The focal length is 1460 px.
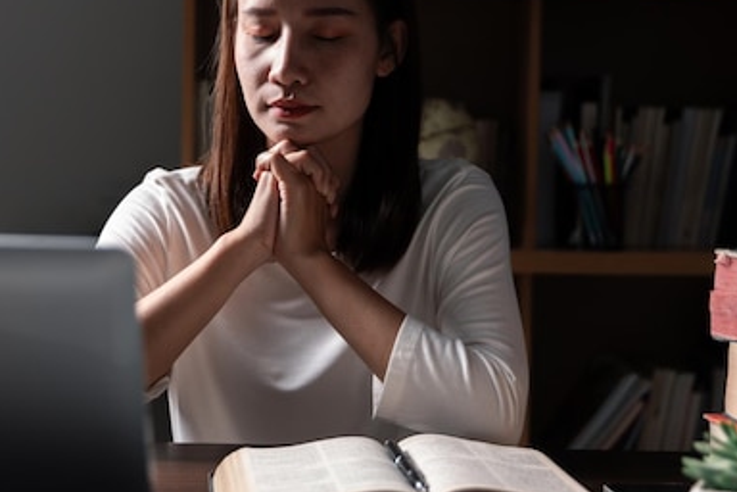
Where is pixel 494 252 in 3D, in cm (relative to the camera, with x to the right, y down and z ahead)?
(15, 1, 169)

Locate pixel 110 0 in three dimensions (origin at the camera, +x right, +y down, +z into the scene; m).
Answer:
(-0.49, -0.47, 2.75)

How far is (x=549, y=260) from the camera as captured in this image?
242 centimetres

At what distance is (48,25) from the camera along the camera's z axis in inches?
108

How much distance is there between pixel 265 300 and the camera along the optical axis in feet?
5.69

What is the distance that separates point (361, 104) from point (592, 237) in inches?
34.2

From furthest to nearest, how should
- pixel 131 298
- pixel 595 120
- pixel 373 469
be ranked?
pixel 595 120 > pixel 373 469 > pixel 131 298

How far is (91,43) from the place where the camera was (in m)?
2.75

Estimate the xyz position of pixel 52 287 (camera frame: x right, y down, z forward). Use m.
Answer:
(-0.16, 0.02, 0.72)

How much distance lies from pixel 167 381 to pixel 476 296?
37 centimetres

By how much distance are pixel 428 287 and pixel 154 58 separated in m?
1.18

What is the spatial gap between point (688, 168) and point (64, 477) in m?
1.94

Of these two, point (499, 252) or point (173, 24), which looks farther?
point (173, 24)

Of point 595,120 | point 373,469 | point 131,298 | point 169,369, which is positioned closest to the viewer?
point 131,298

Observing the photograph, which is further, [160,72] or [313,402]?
[160,72]

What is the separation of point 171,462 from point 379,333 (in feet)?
1.03

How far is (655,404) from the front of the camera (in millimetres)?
2554

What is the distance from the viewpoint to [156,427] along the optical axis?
2741mm

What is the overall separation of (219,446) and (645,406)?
4.20 ft

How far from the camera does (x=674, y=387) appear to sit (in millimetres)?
2560

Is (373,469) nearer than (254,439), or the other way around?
(373,469)

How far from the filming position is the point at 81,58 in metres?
2.75

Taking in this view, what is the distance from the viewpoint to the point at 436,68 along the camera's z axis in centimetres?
272
